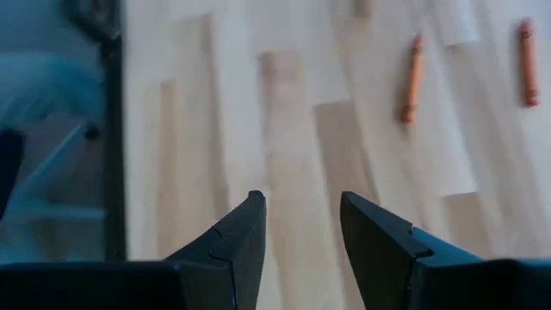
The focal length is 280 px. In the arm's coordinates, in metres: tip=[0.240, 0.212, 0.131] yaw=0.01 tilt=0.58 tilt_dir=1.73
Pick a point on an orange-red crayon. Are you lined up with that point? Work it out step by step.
Orange-red crayon: pixel (527, 26)
Where the gripper would land: (308, 209)
Gap right in the image ≈ 0.219 m
Gap up in the image ≈ 0.179 m
Image right, in the arm's axes = (cos(yaw), sin(yaw)) = (cos(0.01), sin(0.01)) = (1.000, 0.010)
Image up, in the arm's axes = (-sin(yaw), cos(yaw)) = (-0.010, 1.000)
Move = gap right · image right + gap up · image up = 0.219 · (1.000, 0.010) + 0.179 · (-0.010, 1.000) = (0.217, 0.181) m
Goal = tip + move = (0.240, 0.212) + (0.217, 0.181) = (0.457, 0.393) m
Length of the move = √(0.217² + 0.181²) = 0.283 m
Lined up (within 0.02 m)? 0.283 ≥ 0.02, so no
